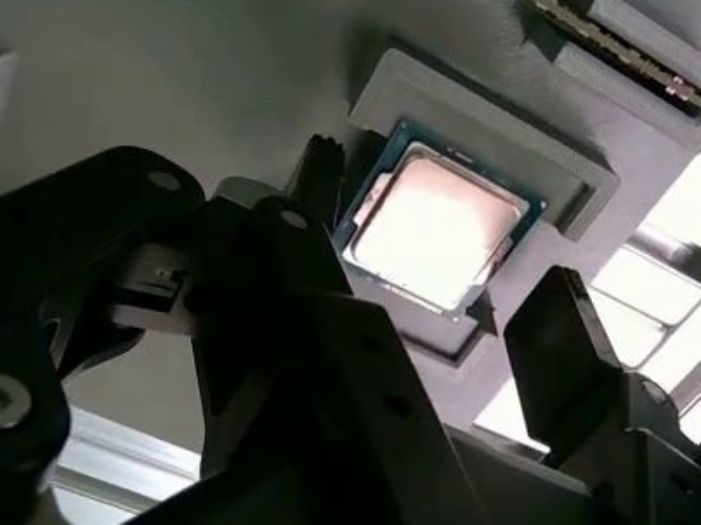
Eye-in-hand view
I need to know which of the spot at pixel (188, 416) and the spot at pixel (87, 26) is farther from the camera.
=> the spot at pixel (188, 416)
depth from camera for the spot at pixel (479, 278)
=> 15.7 cm
Find the depth of the cpu at (436, 224).
=> 15.0 cm
Which of the spot at pixel (212, 486) and the spot at pixel (460, 118) is the camera farther from?
=> the spot at pixel (460, 118)
Is the camera closer to the spot at pixel (6, 408) than to the spot at pixel (495, 120)? (yes/no)
=> yes
